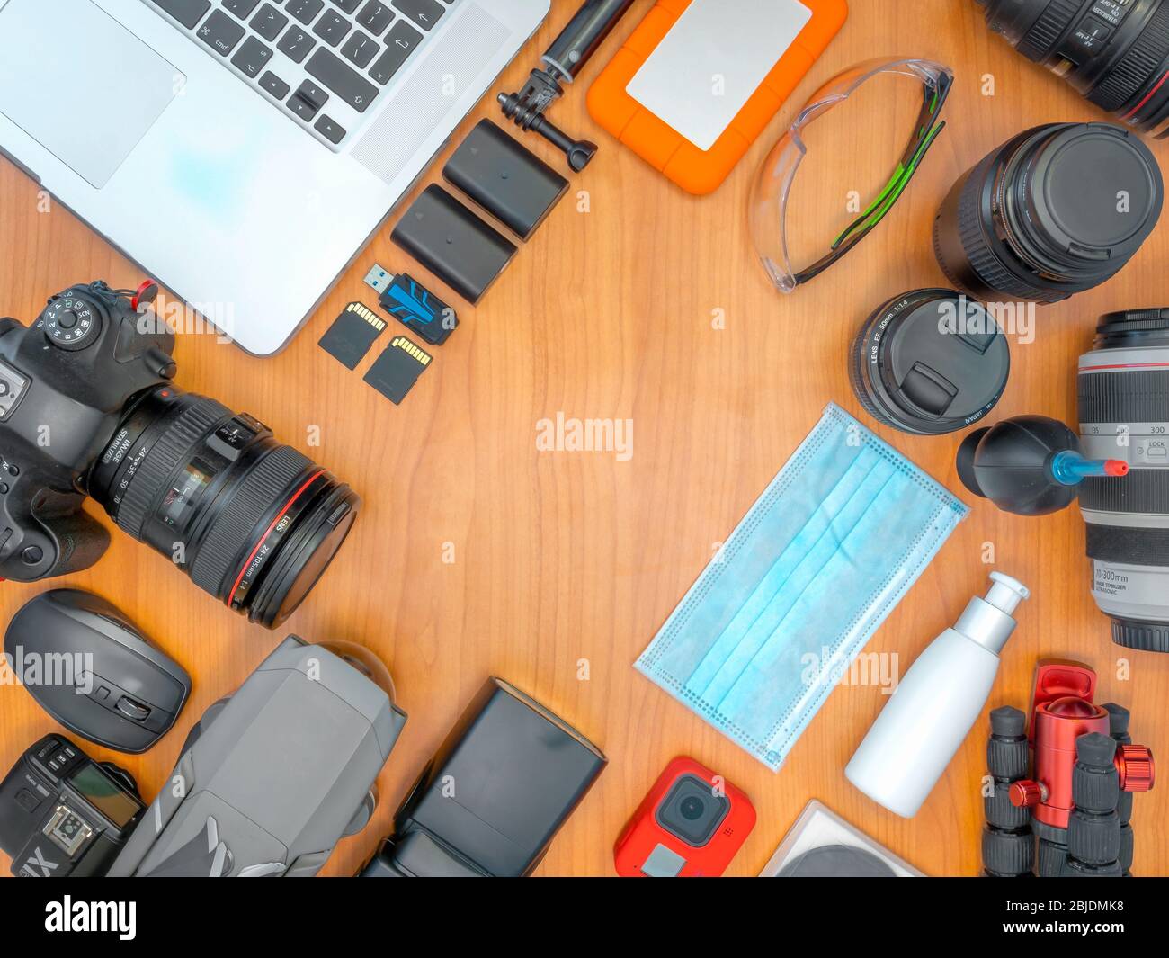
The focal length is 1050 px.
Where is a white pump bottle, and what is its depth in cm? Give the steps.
Pixel: (935, 703)
Endpoints: (875, 799), (1012, 579)
Span in the image = √((1012 - 875)² + (799 - 579)²) = 259 px
Actual span ≈ 13.5 cm
Depth = focal length × actual span / span in the image = 1050 × 13.5 / 259 = 54.7 cm
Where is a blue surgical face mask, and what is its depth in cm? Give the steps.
Pixel: (801, 587)
Endpoints: (702, 717), (899, 454)
Span in the image = √((899 - 702)² + (717 - 454)²) = 329 px
Actual span ≈ 17.6 cm
Depth = focal length × actual span / span in the image = 1050 × 17.6 / 329 = 56.2 cm
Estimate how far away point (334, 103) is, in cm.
53.3
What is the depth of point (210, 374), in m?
0.561
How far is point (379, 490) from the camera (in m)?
0.562
